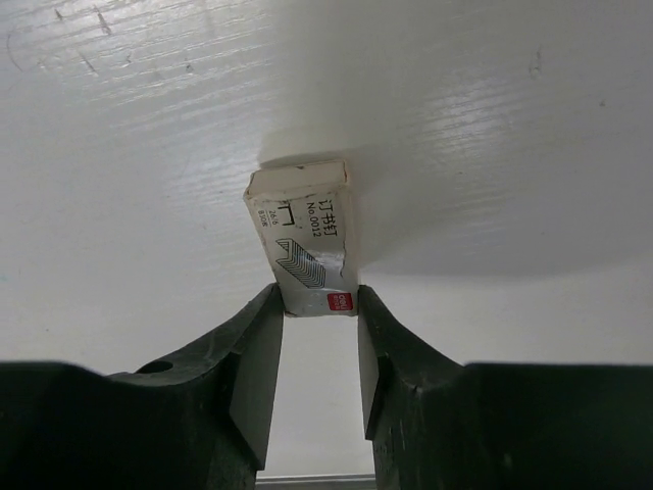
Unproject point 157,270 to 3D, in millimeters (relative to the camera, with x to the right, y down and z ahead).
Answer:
(-75, 12, 167)

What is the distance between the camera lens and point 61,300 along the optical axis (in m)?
0.184

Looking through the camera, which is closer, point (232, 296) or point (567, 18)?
point (567, 18)

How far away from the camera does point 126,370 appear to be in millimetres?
225

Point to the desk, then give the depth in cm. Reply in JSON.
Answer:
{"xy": [153, 153], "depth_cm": 12.9}

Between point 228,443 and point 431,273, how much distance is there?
0.106m

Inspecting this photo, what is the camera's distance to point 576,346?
19.0 cm

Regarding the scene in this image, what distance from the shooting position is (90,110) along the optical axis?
0.394 ft

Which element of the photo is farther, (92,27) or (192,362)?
(92,27)

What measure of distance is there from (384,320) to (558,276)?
9.3 cm

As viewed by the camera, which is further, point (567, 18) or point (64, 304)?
point (64, 304)

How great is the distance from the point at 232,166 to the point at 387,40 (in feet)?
0.202

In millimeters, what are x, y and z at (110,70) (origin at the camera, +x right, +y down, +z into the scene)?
(-64, -48, 112)

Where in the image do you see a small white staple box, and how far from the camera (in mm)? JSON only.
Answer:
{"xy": [306, 240], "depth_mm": 121}

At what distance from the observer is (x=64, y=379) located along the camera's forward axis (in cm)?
3.5

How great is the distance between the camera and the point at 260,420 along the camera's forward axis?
10.5cm

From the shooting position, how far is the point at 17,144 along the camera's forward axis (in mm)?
129

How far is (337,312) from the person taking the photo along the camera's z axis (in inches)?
5.66

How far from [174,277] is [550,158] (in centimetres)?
14.8
